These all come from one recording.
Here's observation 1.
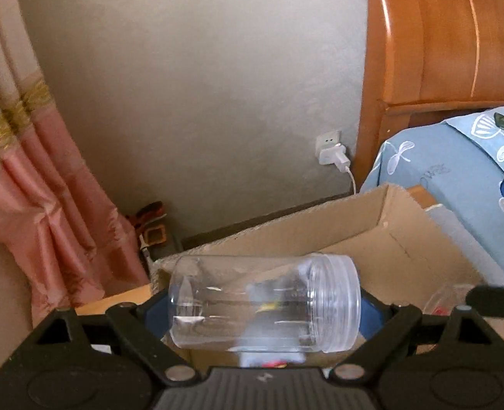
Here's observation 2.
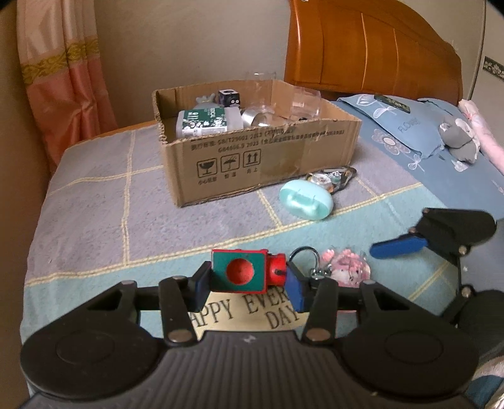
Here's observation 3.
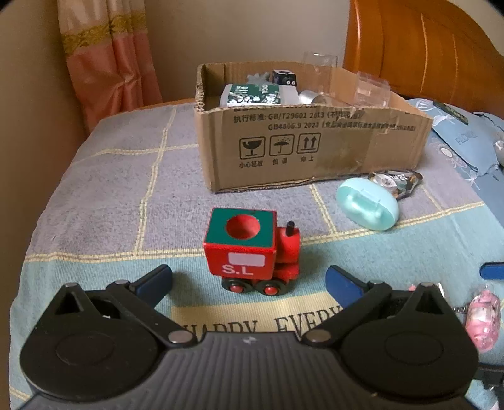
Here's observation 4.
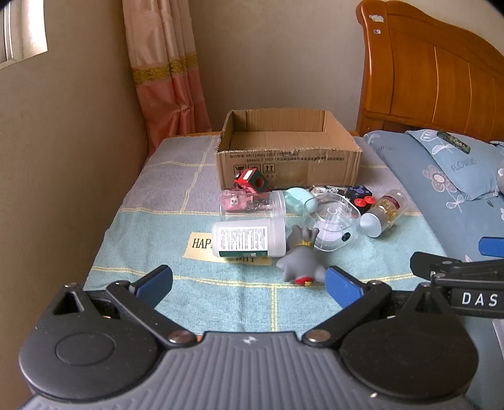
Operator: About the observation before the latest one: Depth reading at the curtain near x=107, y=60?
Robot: 403 millimeters.
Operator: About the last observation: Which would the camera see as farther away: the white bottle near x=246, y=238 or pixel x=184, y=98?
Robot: Pixel x=184, y=98.
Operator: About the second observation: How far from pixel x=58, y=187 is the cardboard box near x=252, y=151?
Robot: 281 millimeters.
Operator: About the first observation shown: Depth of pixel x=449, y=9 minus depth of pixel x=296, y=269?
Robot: 352 millimeters.
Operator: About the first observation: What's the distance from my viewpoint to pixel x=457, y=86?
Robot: 603 millimeters.
